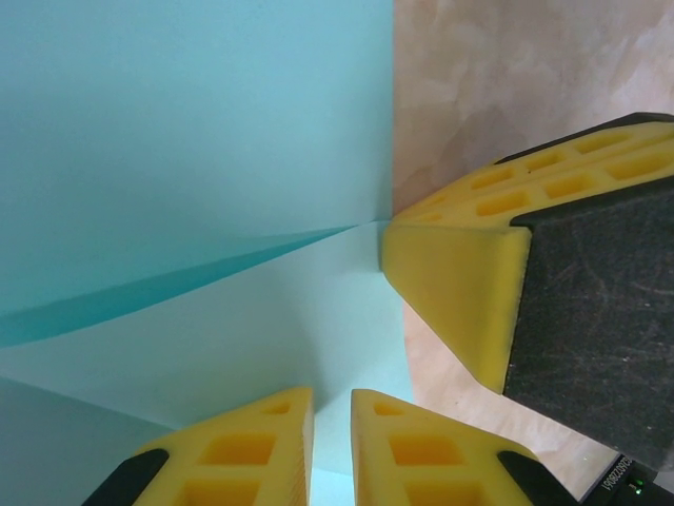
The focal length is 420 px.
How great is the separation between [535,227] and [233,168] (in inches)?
2.12

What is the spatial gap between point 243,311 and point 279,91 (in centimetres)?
4.6

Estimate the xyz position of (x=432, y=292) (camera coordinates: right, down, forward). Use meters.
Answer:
(0.021, 0.007, 0.085)

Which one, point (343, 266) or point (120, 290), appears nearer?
point (120, 290)

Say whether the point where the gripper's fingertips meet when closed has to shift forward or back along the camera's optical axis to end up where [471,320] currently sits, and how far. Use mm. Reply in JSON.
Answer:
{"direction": "back", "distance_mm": 20}

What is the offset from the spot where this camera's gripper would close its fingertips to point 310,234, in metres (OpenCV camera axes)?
(-0.005, -0.039, 0.001)

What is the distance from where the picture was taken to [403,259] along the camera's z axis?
0.09m

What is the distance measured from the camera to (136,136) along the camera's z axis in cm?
6.8

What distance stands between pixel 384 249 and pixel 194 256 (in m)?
0.05

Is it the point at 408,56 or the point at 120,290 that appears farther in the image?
the point at 408,56

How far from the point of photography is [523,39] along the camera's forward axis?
12.4 centimetres

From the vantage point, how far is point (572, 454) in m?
0.25

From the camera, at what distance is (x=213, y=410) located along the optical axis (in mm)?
89

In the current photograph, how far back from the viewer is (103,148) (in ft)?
0.22

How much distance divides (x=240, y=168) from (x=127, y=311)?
34 millimetres

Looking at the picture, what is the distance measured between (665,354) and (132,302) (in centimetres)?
8.7

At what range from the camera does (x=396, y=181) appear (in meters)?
0.11

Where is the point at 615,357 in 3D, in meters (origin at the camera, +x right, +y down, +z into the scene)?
(0.045, 0.016, 0.064)

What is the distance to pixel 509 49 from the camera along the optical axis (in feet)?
0.40

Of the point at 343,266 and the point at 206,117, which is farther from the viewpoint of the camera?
the point at 343,266

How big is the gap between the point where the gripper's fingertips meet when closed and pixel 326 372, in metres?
0.01

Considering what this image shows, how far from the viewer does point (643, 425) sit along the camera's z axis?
0.07 m

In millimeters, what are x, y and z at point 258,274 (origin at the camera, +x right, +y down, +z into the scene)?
(-15, 4, 89)

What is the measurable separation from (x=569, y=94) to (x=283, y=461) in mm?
154

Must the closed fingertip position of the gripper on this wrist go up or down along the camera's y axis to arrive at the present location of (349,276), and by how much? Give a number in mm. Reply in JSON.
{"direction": "up", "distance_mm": 29}
